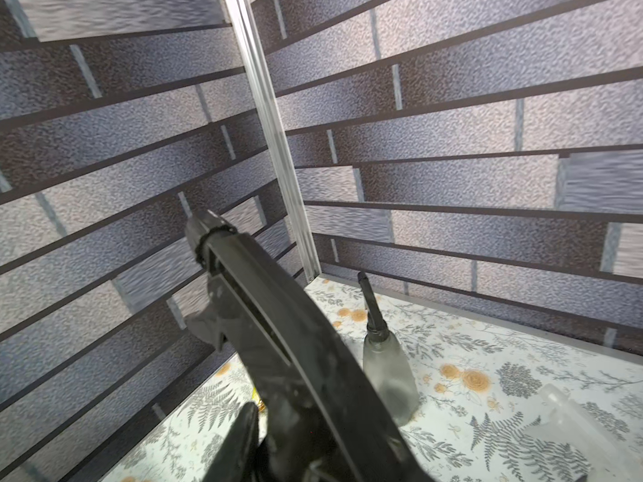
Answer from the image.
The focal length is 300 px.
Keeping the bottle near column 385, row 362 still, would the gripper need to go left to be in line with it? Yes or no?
no
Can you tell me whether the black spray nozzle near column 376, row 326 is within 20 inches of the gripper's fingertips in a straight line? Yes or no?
yes
